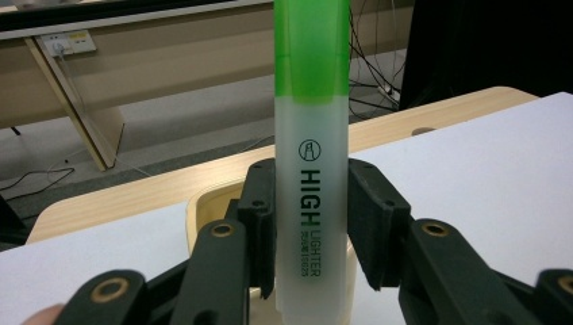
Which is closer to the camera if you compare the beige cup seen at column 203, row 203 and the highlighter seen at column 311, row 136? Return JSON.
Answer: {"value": "highlighter"}
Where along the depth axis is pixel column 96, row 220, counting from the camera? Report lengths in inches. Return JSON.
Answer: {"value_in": 14.2}
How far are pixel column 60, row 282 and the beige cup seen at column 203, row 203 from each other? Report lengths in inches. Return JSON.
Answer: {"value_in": 7.8}
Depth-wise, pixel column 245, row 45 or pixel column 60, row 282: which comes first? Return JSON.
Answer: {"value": "pixel column 60, row 282"}
